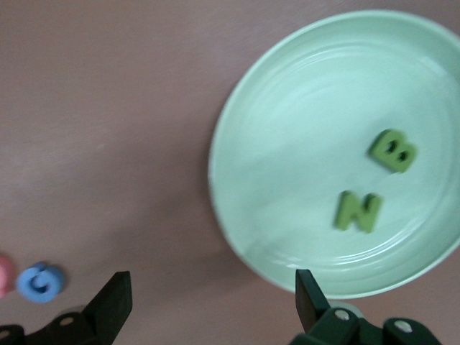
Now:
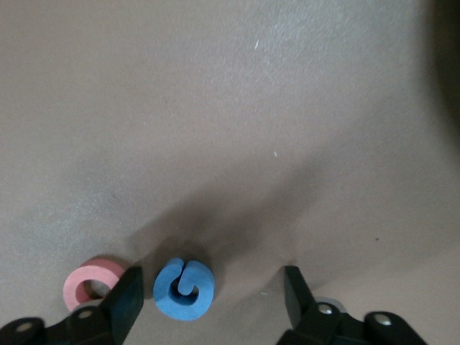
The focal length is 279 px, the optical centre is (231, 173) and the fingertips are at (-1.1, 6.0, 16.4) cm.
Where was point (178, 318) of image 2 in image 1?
[34, 301]
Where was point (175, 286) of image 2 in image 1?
[31, 282]
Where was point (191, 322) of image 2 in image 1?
[43, 304]
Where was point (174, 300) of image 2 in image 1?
[30, 290]
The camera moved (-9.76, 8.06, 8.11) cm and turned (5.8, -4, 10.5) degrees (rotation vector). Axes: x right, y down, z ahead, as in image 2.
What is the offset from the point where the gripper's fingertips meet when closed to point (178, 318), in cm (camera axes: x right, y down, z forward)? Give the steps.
Match in image 1: (34, 301)
Lens distortion: small
Corrected for the turn = (34, 301) rotated by (-5.8, 4, -10.5) degrees = (80, 364)
Shift in x = 80 - 178 = -98 px
Pixels from centre = 80 - 231 = -151 px
Depth = (focal length · move right - pixels from centre · move ahead) / shift = (279 · (-9.76) - (-151) · 8.11) / (-98) = (-2723.04 - (-1224.61)) / (-98) = -1498.43 / (-98) = 15.3 cm
Right of the camera = (x - centre x) · depth / focal length = (178 - 231) · 15.3 / 279 = -2.9 cm
Down from the camera = (y - centre y) · depth / focal length = (318 - 173) · 15.3 / 279 = 8.0 cm
Offset = (right, down, depth) - fingertips = (-2.9, 8.0, 15.3) - (-1.1, 6.0, 16.4) = (-1.8, 2.0, -1.1) cm
Between the fingers? no
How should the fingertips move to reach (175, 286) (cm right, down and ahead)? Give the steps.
Match in image 1: (31, 282)
Lens distortion: small
Corrected for the turn = (31, 282) rotated by (-5.8, 4, -10.5) degrees = (75, 344)
Shift in x = 75 - 175 = -100 px
Pixels from centre = 75 - 231 = -156 px
Depth = (focal length · move right - pixels from centre · move ahead) / shift = (279 · (-9.76) - (-156) · 8.11) / (-100) = (-2723.04 - (-1265.16)) / (-100) = -1457.88 / (-100) = 14.6 cm
Right of the camera = (x - centre x) · depth / focal length = (175 - 231) · 14.6 / 279 = -2.9 cm
Down from the camera = (y - centre y) · depth / focal length = (286 - 173) · 14.6 / 279 = 5.9 cm
Offset = (right, down, depth) - fingertips = (-2.9, 5.9, 14.6) - (-1.1, 6.0, 16.4) = (-1.8, -0.1, -1.8) cm
Between the fingers? yes
